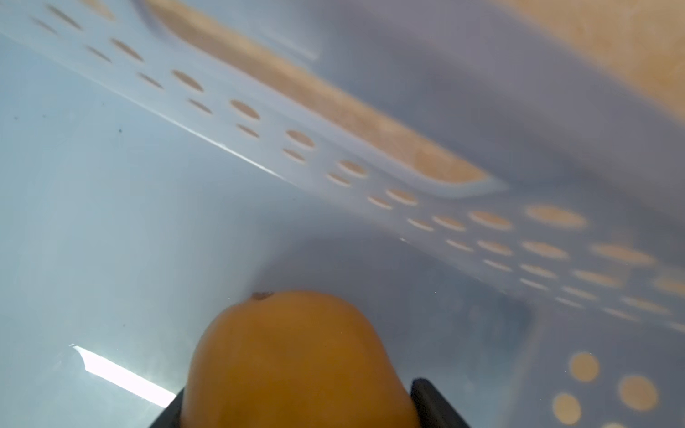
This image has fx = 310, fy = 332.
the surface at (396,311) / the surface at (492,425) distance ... 5.9 centimeters
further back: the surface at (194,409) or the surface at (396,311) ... The surface at (396,311)
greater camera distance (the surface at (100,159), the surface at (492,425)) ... The surface at (492,425)
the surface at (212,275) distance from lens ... 10.2 centimeters
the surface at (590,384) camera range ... 10.8 centimeters
